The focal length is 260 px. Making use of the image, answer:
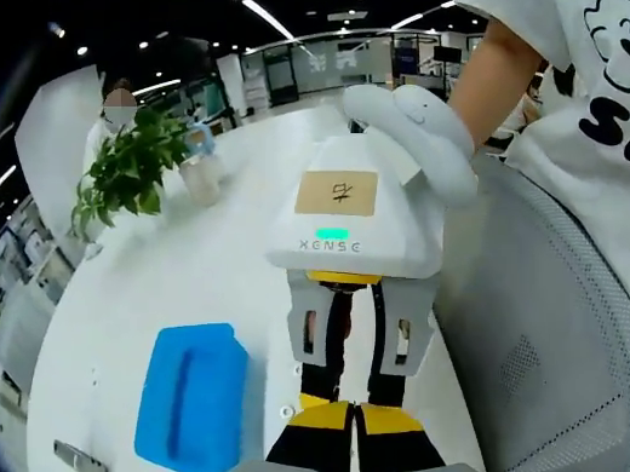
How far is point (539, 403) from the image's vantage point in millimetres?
134

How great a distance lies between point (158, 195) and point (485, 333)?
714 millimetres

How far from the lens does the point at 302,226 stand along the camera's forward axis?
0.077 m

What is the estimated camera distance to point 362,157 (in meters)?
0.078

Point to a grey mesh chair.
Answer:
[561,364]

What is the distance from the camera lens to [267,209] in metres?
0.541

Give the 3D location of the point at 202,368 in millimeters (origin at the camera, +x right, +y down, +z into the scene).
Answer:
(-153, 161, 277)

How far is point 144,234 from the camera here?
652mm

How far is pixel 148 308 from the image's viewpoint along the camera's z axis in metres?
0.398

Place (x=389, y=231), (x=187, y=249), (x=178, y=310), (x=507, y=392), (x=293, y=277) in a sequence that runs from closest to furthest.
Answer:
1. (x=389, y=231)
2. (x=293, y=277)
3. (x=507, y=392)
4. (x=178, y=310)
5. (x=187, y=249)

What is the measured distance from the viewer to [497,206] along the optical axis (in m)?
0.251

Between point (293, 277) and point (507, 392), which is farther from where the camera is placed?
point (507, 392)

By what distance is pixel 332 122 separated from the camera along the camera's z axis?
3.459 ft

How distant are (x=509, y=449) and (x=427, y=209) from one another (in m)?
0.271

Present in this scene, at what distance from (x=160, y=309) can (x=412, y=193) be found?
1.511ft

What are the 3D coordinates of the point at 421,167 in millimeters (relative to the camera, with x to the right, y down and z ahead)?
(30, -21, 70)

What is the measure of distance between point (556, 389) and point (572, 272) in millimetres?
116

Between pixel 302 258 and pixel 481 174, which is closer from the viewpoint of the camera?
pixel 302 258
